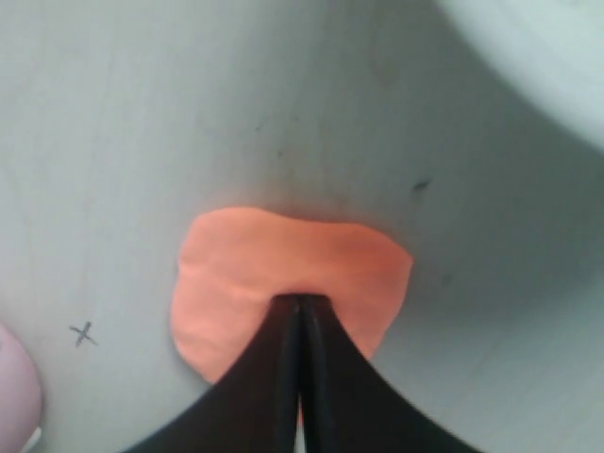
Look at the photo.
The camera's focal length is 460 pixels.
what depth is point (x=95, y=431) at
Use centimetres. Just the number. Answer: 15.5
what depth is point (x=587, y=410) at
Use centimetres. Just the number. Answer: 14.6
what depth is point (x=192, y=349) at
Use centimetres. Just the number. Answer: 13.2
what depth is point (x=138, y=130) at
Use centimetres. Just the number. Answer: 11.5
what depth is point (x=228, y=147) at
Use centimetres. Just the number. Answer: 11.6
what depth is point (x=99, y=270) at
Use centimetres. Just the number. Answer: 13.1
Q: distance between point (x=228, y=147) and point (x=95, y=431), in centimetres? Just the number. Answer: 10.9
